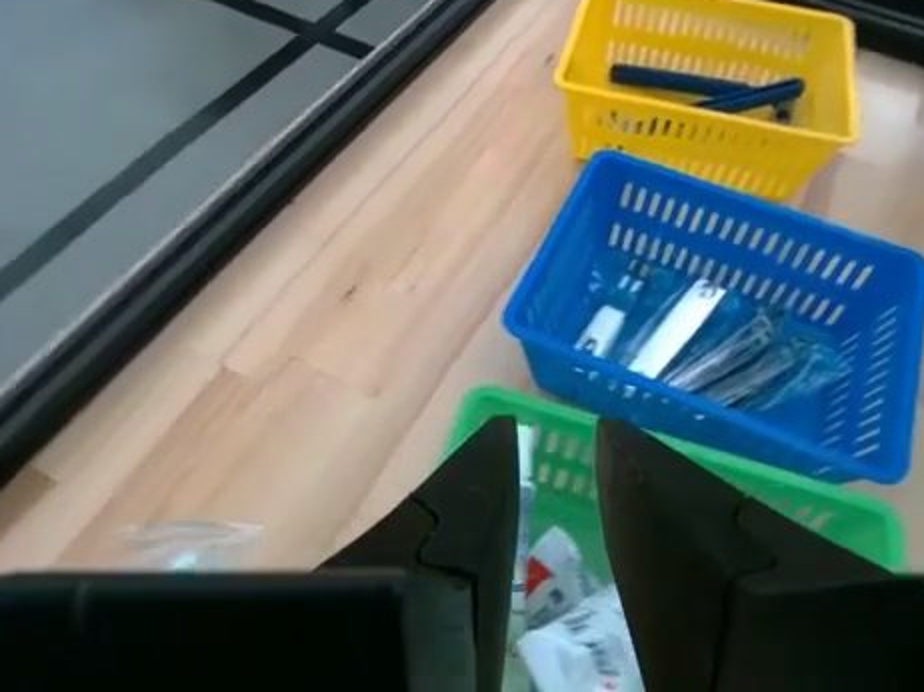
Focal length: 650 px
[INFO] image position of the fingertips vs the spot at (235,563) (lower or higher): higher
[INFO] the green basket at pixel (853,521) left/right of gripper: right
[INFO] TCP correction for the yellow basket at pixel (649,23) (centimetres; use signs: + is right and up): 7.9, 10.3
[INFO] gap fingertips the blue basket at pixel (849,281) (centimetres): 23.9
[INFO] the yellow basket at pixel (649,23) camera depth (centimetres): 39.7
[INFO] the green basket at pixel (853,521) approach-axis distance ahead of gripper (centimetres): 8.7
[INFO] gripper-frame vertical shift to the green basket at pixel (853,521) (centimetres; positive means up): -7.7
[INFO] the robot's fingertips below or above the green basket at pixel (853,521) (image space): above
